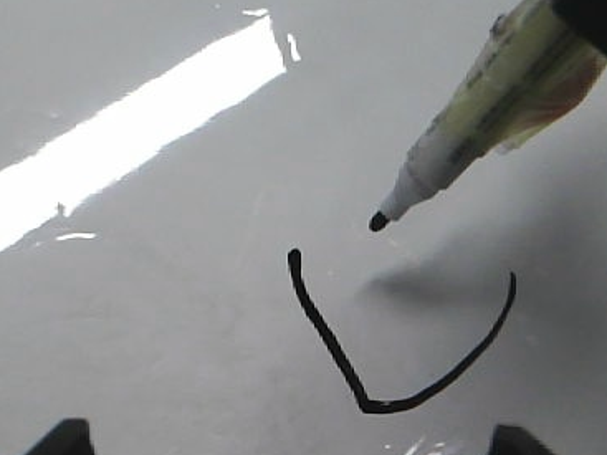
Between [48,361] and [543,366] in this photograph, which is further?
[543,366]

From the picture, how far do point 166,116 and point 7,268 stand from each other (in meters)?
0.066

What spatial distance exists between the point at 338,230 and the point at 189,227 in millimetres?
46

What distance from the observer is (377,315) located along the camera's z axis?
0.803 ft

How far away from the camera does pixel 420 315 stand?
248 mm

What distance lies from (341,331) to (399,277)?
0.026 m

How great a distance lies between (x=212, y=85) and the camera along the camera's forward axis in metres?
0.257

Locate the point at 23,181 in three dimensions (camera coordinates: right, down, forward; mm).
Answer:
(-80, -13, 232)

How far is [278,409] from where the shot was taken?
8.94 inches

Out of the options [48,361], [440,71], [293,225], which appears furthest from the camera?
[440,71]

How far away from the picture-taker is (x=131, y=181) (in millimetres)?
240

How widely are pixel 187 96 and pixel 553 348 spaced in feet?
0.451

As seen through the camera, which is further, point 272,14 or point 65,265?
point 272,14

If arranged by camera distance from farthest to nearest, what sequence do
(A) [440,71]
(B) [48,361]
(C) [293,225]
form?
(A) [440,71] > (C) [293,225] > (B) [48,361]

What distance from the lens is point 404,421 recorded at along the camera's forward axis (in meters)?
0.234

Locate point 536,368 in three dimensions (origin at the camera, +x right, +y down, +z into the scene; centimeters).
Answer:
(7.1, 4.3, 25.0)

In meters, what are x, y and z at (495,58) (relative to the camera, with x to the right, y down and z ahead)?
(0.046, -0.040, 0.197)

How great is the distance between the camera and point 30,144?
236mm

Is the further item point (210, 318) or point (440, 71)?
point (440, 71)

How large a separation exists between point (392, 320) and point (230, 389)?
0.054m

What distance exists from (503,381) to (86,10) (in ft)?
0.562

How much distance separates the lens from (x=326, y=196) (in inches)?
10.02

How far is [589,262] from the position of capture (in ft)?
0.883
